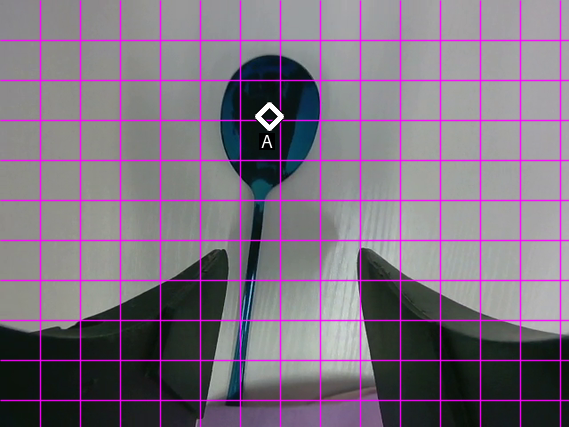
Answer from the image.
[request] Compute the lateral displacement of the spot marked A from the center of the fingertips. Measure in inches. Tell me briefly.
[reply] About 0.4 inches left.
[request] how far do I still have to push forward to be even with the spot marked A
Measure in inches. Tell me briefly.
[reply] About 1.7 inches along the axis.
